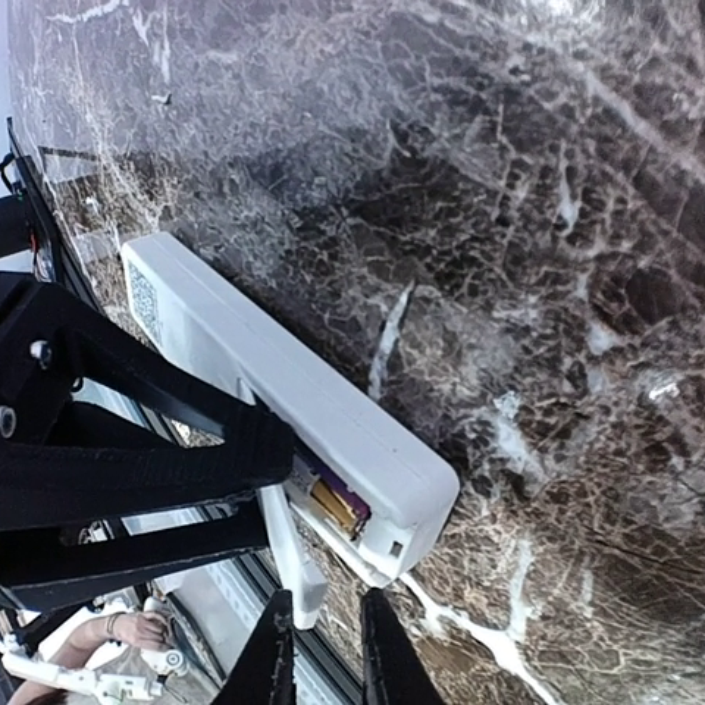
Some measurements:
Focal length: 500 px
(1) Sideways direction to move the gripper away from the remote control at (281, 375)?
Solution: Right
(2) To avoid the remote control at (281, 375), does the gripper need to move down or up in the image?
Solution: Down
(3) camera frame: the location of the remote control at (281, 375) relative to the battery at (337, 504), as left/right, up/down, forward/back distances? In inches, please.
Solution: 0.5 inches to the left, 1.2 inches up, 0.4 inches forward
